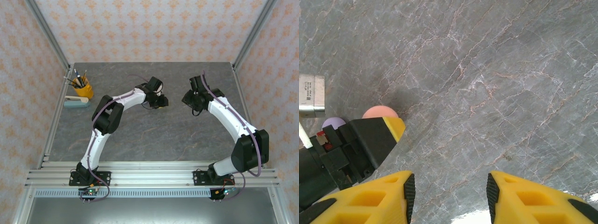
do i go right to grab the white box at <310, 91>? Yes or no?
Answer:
no
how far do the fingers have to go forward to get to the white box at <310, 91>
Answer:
about 4.2 in
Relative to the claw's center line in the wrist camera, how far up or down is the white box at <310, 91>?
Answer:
up by 0.4 in
